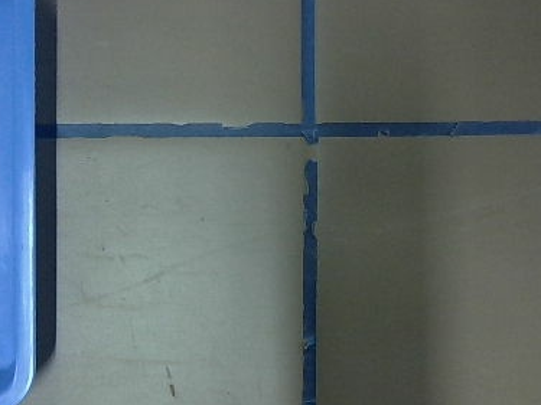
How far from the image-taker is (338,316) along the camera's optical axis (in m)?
0.496

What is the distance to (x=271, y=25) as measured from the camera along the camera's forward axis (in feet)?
1.543

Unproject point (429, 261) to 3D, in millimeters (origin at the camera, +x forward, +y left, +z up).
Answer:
(492, -116, -43)

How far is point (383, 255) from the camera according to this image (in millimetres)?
491

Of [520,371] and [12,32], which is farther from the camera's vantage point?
[520,371]

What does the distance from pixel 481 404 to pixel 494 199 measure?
0.155m

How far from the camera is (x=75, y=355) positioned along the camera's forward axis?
496 millimetres

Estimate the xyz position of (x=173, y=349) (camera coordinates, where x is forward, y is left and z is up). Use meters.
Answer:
(0.497, 0.072, -0.110)

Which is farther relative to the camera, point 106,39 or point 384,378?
point 384,378

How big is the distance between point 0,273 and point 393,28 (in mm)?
334

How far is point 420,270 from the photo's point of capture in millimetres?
493

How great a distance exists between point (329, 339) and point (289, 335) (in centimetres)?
3.0

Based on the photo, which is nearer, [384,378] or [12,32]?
[12,32]

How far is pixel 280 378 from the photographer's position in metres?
0.501

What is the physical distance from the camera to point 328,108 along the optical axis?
478 millimetres

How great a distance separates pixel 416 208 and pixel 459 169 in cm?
4.2

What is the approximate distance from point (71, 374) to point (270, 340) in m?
0.151

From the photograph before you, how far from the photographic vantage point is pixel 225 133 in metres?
0.479

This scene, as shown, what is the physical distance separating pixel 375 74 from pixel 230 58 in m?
0.104

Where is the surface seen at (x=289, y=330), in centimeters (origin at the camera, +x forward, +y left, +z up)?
(49.7, -1.4, -9.5)

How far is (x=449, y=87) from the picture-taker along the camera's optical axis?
47.8 centimetres
